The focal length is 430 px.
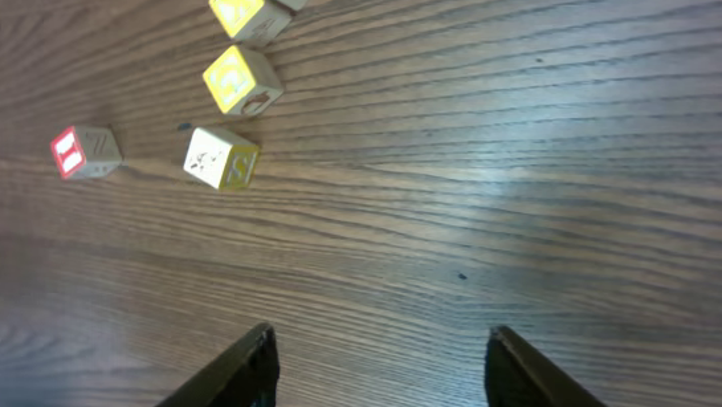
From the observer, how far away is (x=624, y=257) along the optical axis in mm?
206

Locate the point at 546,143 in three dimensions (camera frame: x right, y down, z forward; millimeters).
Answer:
(95, -31, 215)

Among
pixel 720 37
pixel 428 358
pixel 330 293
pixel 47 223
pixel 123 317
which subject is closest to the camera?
pixel 720 37

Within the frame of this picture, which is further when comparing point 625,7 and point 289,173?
point 289,173

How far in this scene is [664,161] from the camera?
194mm

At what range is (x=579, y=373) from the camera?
22.0cm

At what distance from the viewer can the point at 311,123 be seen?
270 mm

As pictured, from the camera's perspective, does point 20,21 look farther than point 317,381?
Yes

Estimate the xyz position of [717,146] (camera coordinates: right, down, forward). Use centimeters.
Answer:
(16.1, -2.6, 18.5)

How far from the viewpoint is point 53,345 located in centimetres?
40.3

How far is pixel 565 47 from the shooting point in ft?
0.677

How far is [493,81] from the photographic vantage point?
0.729ft

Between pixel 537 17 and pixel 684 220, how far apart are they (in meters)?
0.121

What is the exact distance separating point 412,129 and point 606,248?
11.8 cm

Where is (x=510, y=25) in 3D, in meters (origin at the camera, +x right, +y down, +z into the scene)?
(0.078, -0.092, 0.216)

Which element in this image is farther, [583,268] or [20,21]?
[20,21]

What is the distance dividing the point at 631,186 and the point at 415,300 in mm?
129

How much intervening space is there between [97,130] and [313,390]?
0.251 m

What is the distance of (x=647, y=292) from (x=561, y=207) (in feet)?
0.186

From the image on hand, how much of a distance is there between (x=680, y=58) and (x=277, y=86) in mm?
214

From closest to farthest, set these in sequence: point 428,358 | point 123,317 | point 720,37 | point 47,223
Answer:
1. point 720,37
2. point 428,358
3. point 123,317
4. point 47,223

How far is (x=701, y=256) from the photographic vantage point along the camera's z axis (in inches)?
7.57

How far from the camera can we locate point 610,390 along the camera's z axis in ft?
0.705
